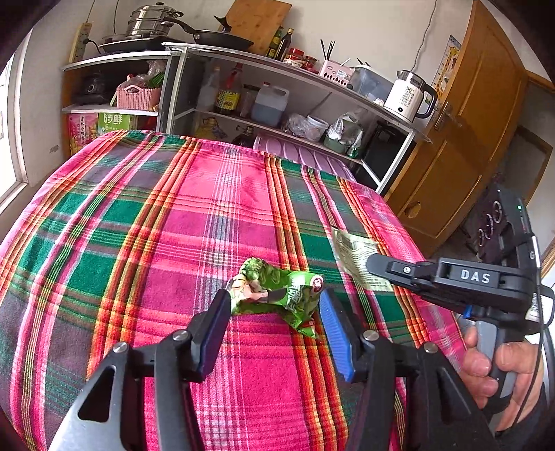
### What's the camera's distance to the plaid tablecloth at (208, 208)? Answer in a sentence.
Judging by eye, the plaid tablecloth at (208, 208) is 21.6 cm from the camera.

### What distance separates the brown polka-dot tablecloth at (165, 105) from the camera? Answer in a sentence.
The camera can't see the brown polka-dot tablecloth from here.

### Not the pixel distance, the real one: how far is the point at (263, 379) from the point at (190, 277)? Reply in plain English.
Straight-line distance, the point at (263, 379) to the point at (190, 277): 9.2 cm.

